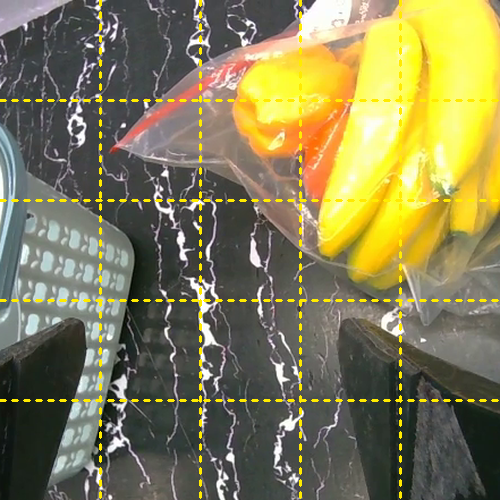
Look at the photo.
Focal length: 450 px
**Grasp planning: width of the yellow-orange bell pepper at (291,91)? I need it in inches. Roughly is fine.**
3 inches

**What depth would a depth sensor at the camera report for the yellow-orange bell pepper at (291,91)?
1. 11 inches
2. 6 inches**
1

